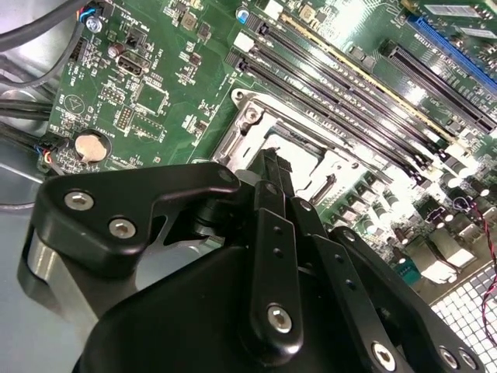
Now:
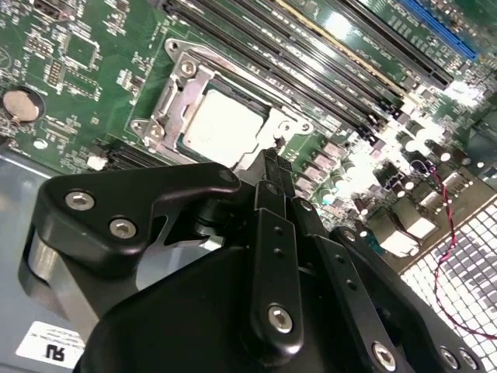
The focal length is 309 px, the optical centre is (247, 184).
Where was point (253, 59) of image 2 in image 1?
[312, 106]
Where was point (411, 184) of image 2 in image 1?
[450, 217]
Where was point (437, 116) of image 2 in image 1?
[478, 154]
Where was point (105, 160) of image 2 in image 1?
hidden
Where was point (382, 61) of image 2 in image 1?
[430, 107]
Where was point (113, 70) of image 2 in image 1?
[180, 115]
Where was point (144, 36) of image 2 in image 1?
[212, 86]
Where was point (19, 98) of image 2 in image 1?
[90, 141]
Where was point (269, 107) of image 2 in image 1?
[324, 149]
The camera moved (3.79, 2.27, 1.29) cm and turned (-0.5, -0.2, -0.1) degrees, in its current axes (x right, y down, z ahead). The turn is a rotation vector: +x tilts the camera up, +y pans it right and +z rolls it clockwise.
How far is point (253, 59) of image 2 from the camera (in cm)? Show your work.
Match in image 1: (312, 106)
Lens distortion: small
Without the rotation = (312, 106) rotated by (0.5, 0.2, 0.1) degrees = (313, 103)
Parallax in x = 313 − 253 = 60 px
Pixels from centre = 313 − 247 = 66 px
Depth = (focal length × move right − pixels from centre × move ahead) / parallax = (309 × 3.79 − 66 × 1.29) / 60 = (1171.11 − 85.14) / 60 = 1085.97 / 60 = 18.1 cm
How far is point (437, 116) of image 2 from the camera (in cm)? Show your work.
Match in image 1: (478, 154)
Lens distortion: small
Without the rotation = (478, 154) rotated by (0.5, 0.2, 0.1) degrees = (480, 152)
Parallax in x = 480 − 437 = 43 px
Pixels from centre = 480 − 247 = 233 px
Depth = (focal length × move right − pixels from centre × move ahead) / parallax = (309 × 3.79 − 233 × 1.29) / 43 = (1171.11 − 300.57) / 43 = 870.54 / 43 = 20.2 cm
